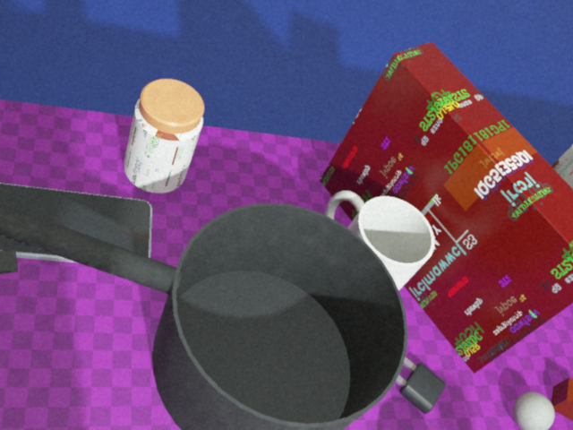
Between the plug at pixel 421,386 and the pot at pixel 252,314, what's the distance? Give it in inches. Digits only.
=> 7.0
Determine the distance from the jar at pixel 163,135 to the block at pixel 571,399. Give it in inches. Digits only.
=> 19.3
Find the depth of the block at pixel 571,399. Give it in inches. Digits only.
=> 26.9
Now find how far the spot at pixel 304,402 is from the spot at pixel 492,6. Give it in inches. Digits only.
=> 85.6
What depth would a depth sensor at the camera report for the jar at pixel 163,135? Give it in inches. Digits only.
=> 24.6
